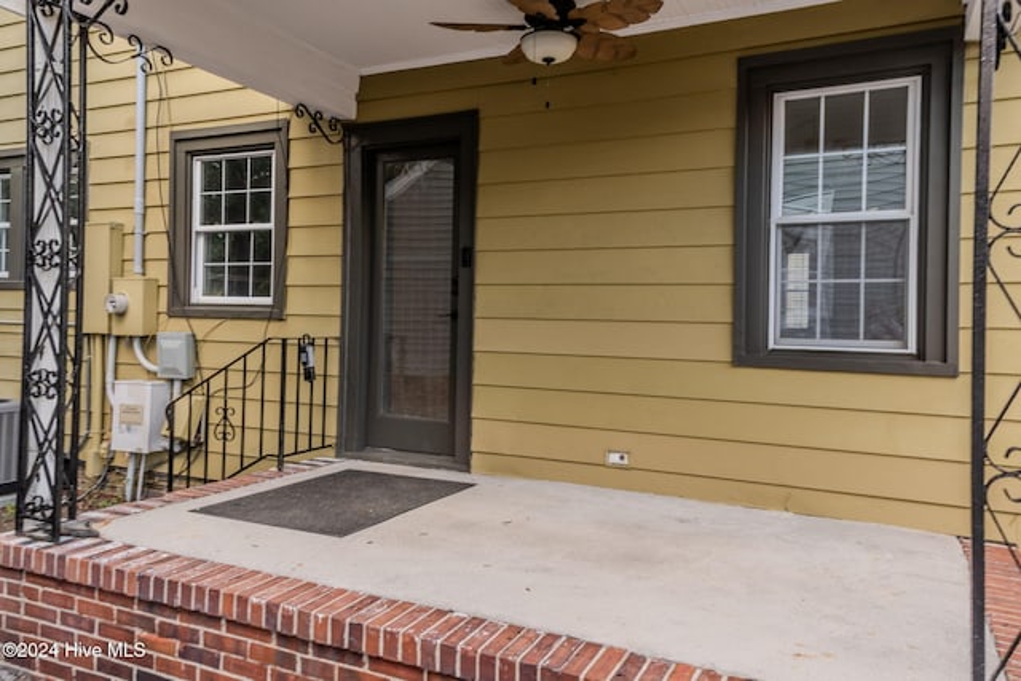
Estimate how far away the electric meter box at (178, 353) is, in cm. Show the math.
Endpoints: (176, 331), (176, 380)
Actual size ≈ 33.7 cm
Apparent size = 380 - 331 = 49 px
Focal length ≈ 720 px
Distance = focal length × actual size / apparent size = 720 × 33.7 / 49 = 495.2 cm
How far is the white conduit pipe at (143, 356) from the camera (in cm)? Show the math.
Endpoints: (133, 337), (152, 373)
Actual size ≈ 29.3 cm
Apparent size = √((152 - 133)² + (373 - 337)²) = 41 px
Distance = focal length × actual size / apparent size = 720 × 29.3 / 41 = 514.5 cm
